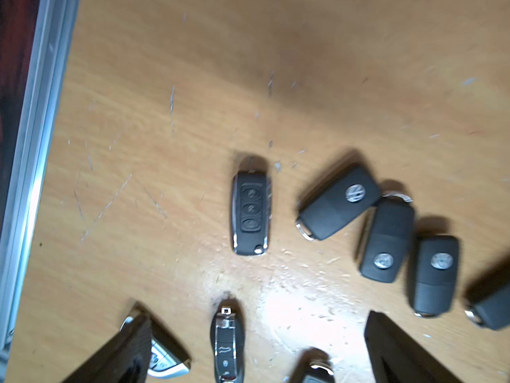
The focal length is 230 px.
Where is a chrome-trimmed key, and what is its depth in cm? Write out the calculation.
Pixel: (227, 348)
Edges: (212, 349), (243, 349)
Apparent size = 243 − 212 = 31 px
True size ≈ 2.8 cm
Depth = focal length × true size / apparent size = 230 × 2.8 / 31 = 20.8 cm
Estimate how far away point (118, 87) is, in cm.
19.6
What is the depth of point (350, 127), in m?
0.184
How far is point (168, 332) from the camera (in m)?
0.228
